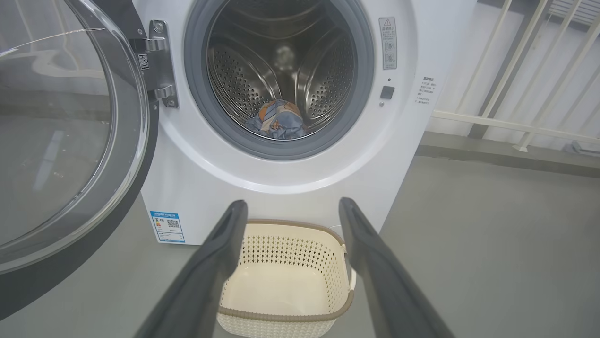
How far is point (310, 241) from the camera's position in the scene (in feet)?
1.843

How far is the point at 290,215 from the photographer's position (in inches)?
21.42

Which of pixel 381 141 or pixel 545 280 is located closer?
pixel 381 141

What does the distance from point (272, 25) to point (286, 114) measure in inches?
9.76

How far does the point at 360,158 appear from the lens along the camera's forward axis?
0.485 metres

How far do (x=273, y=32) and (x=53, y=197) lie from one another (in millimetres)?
585

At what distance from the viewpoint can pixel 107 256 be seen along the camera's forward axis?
55.4cm

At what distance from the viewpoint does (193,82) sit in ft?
1.287

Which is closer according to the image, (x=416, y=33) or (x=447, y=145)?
(x=416, y=33)

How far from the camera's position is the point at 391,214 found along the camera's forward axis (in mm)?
814

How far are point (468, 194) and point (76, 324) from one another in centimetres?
132.2

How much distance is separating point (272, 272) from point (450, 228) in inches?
24.83

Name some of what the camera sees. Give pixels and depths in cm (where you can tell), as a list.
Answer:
- steel drum (323,75)
- door (68,141): 24.8 cm
- basket (285,278): 57.3 cm

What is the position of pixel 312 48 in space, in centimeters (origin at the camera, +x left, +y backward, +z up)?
(-3.7, -65.2, 34.6)

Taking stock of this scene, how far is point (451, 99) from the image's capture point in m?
1.304

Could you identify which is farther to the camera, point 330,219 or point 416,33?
point 330,219

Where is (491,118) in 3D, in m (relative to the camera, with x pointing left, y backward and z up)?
(-1.160, -1.354, 0.308)

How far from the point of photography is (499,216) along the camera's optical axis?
0.884 m
